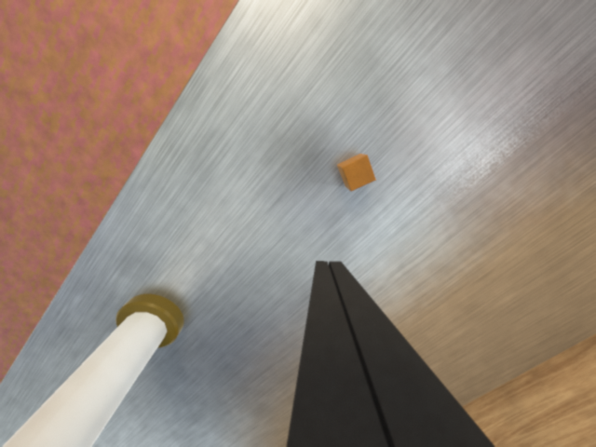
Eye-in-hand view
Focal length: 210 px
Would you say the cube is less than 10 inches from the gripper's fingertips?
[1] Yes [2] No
[1]
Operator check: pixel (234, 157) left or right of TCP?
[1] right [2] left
[2]
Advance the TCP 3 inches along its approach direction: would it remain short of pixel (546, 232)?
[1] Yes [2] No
[1]
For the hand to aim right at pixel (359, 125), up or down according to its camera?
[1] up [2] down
[1]
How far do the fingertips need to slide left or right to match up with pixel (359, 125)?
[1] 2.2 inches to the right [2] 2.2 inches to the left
[1]
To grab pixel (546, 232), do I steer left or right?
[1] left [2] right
[2]
